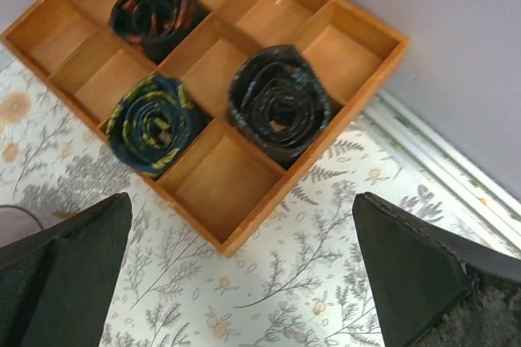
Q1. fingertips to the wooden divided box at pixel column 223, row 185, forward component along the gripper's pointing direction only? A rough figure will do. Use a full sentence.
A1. To be level with the wooden divided box, the gripper must still advance 15 cm.

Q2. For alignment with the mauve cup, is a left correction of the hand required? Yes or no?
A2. yes

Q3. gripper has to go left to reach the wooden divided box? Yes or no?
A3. yes

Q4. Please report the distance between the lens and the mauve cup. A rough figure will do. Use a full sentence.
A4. The range from the camera to the mauve cup is 32 cm.

